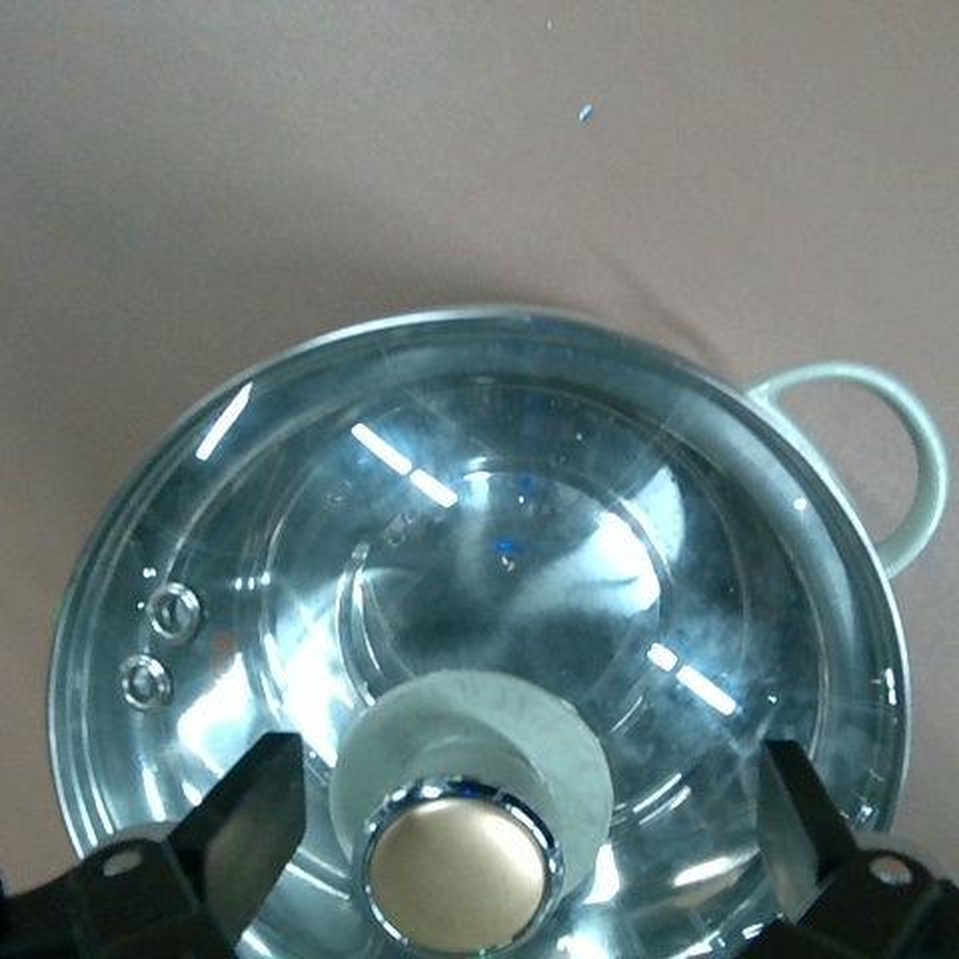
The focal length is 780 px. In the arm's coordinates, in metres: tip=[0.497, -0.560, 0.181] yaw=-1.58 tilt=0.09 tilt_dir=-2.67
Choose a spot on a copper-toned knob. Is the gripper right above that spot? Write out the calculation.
Copper-toned knob: pixel (458, 874)
Going straight down, the gripper lands at: (533, 761)
Error right in the picture ≈ -0.017 m
Error up in the picture ≈ -0.018 m
Picture right, in the arm's axes = (cos(yaw), sin(yaw)) = (cos(-1.58), sin(-1.58)) = (-0.009, -1.000)
Picture up, in the arm's axes = (-sin(yaw), cos(yaw)) = (1.000, -0.009)
Move = error right * picture right + error up * picture up = -0.017 * (-0.009, -1.000) + (-0.018) * (1.000, -0.009) = (-0.018, 0.017) m
Goal = tip + move = (0.497, -0.560) + (-0.018, 0.017) = (0.479, -0.543) m
Distance to move = sqrt((-0.018)^2 + 0.017^2) = 0.025 m
Lined up (within 0.02 m)? 0.025 >= 0.02, so no
